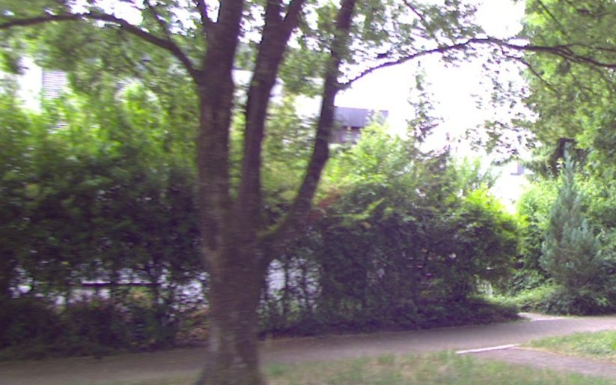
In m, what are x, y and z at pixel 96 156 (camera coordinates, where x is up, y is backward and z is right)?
(0.44, -10.10, -2.68)

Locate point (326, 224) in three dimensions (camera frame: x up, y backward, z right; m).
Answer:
(-0.51, -12.37, 0.34)

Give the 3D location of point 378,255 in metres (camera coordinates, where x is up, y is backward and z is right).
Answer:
(-1.02, -12.50, 1.21)

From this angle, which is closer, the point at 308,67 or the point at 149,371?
the point at 308,67

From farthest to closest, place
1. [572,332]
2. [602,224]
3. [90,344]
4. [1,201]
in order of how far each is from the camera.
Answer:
[602,224] → [572,332] → [90,344] → [1,201]

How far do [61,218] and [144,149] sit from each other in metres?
1.42

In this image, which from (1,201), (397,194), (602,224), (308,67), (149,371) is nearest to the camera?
(308,67)

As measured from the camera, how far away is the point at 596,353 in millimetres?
9809

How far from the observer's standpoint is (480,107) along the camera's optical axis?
362 inches

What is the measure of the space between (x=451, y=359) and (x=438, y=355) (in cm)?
72

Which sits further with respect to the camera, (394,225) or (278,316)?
(394,225)

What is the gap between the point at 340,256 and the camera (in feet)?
39.8

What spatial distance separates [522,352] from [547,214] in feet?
28.9

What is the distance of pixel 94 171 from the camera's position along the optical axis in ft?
33.4

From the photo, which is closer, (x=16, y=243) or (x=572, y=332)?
(x=16, y=243)

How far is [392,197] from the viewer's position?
13.6m

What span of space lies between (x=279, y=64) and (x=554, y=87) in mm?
4527

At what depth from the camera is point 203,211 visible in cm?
656

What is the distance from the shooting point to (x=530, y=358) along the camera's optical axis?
9.44 meters

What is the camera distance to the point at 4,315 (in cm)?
1051

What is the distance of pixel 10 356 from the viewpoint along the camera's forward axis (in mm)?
9650

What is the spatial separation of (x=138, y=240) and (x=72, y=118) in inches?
68.8

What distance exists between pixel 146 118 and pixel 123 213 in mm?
1508
